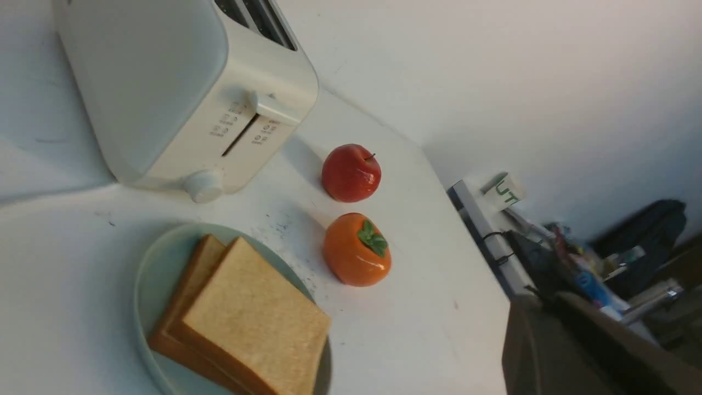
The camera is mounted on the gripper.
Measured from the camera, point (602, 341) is 94 millimeters away.
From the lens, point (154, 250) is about 375 millimeters away.
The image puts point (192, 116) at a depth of 361 millimeters.
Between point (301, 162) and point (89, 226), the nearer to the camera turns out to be point (89, 226).
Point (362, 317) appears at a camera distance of 597 millimeters.
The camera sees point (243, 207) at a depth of 526 millimeters.
